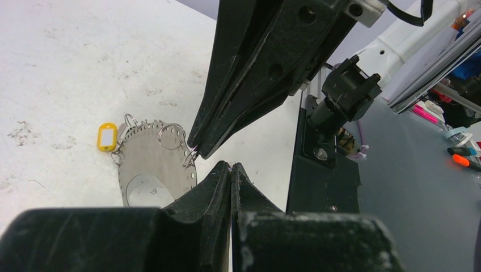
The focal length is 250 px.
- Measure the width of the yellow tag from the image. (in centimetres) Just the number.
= 2.4
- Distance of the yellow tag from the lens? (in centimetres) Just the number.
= 32.8
